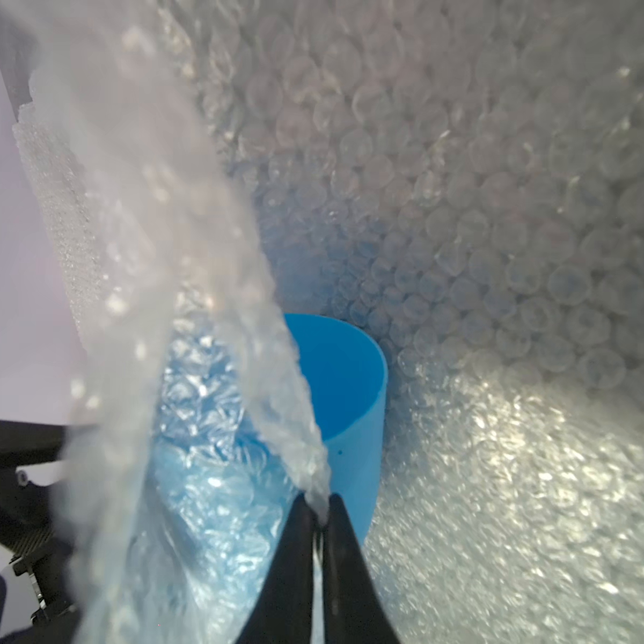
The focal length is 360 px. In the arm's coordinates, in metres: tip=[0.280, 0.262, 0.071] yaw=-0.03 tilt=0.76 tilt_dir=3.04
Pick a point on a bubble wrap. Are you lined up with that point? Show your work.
Bubble wrap: pixel (521, 223)
Spot straight below the gripper: (362, 472)
Gap right in the image ≈ 0.018 m
Gap up in the image ≈ 0.067 m
Image right, in the arm's axes = (cos(yaw), sin(yaw)) = (cos(-0.03), sin(-0.03)) = (1.000, -0.030)
Image up, in the arm's axes = (-sin(yaw), cos(yaw)) = (0.030, 1.000)
Move = gap right * image right + gap up * image up = 0.018 * (1.000, -0.030) + 0.067 * (0.030, 1.000) = (0.020, 0.066) m
Target = tip + move = (0.280, 0.262) + (0.020, 0.066) = (0.300, 0.328) m
Distance to move = sqrt(0.020^2 + 0.066^2) = 0.069 m
Lined up (within 0.02 m)? 0.069 >= 0.02, so no
